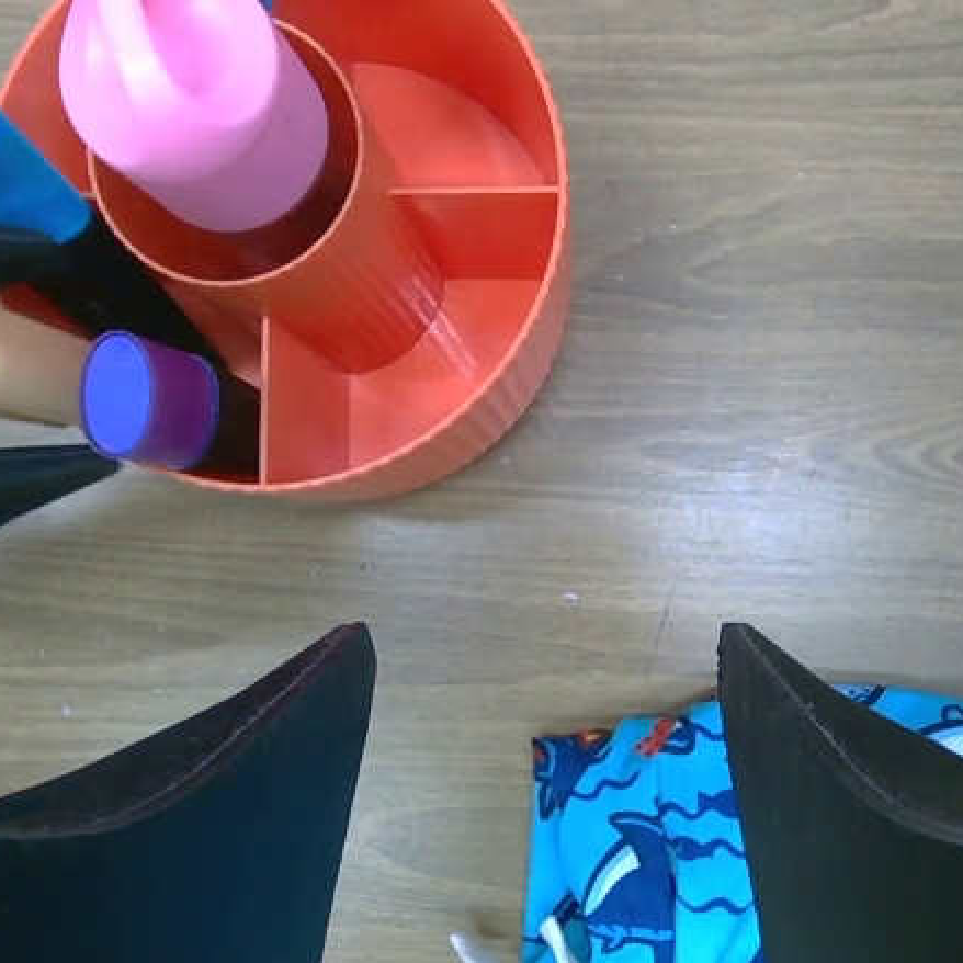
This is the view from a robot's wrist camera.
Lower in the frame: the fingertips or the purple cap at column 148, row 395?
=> the fingertips
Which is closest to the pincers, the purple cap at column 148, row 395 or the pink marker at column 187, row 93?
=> the purple cap
